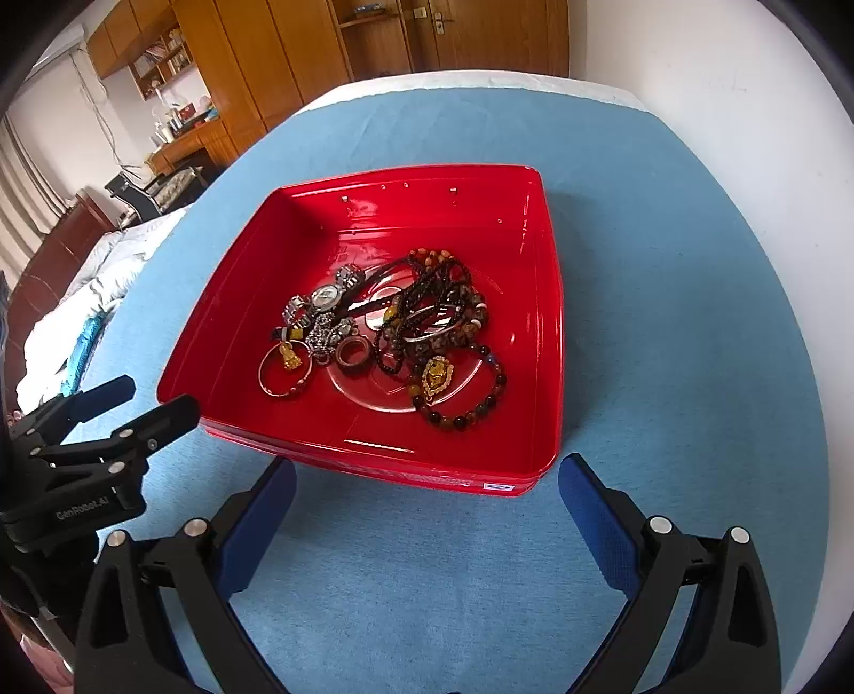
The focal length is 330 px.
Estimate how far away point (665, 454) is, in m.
0.169
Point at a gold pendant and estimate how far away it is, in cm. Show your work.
Position in the image: (440, 369)
Edges: (428, 401), (443, 356)
Span in pixels = √((443 − 428)² + (401 − 356)²) = 47 px
True span ≈ 3.0 cm
Distance from the camera = focal length × true span ÷ span in pixels = 330 × 3.0 ÷ 47 = 21.1 cm
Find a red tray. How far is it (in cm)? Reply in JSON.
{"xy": [487, 213], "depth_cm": 26.6}
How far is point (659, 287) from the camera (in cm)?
23.2
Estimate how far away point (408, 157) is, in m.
0.385
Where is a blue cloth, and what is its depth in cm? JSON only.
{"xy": [380, 586], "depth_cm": 15.8}
